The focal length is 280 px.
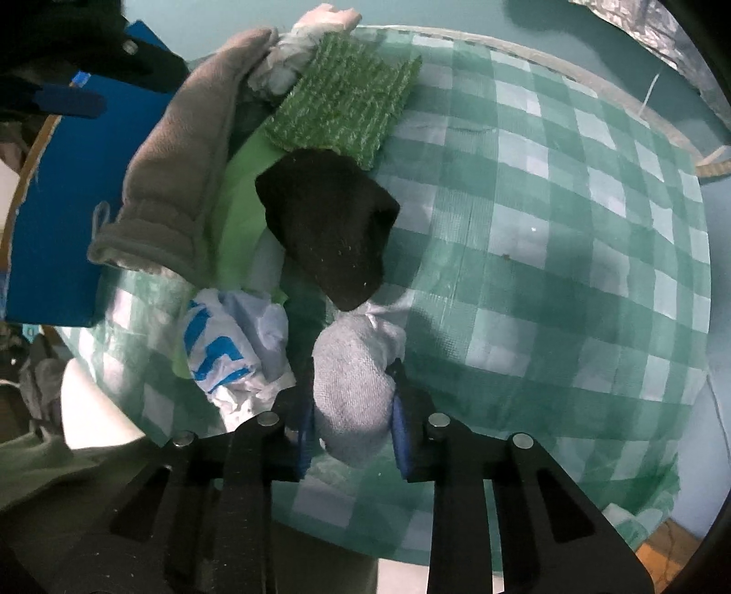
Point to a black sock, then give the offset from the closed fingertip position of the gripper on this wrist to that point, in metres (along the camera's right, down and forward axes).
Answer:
[329, 219], offset (-0.011, -0.066, -0.022)

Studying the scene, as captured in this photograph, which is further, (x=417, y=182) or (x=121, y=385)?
(x=121, y=385)

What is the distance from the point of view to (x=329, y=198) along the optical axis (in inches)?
4.24

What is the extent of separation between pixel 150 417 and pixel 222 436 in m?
0.16

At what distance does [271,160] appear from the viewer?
16.3cm

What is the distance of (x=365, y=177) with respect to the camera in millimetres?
119

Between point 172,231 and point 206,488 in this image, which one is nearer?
point 206,488

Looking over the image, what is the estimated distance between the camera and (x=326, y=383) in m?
0.10

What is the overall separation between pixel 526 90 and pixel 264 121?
0.20 metres

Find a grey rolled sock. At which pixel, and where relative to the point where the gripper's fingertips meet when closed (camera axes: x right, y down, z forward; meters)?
(352, 388), offset (-0.002, -0.005, -0.036)

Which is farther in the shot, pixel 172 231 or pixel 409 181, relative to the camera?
pixel 409 181

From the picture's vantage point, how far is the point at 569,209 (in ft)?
0.42

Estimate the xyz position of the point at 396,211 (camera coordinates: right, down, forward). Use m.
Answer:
(0.020, -0.040, 0.128)

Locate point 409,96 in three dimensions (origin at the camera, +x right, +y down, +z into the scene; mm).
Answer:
(38, -137, 157)

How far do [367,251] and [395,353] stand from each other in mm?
42

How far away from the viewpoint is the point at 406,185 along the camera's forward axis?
0.491 ft

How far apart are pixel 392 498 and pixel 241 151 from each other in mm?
242

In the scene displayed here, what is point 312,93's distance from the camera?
0.15 m

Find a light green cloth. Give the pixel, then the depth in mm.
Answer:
(242, 192), 158 mm

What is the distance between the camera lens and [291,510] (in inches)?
5.42
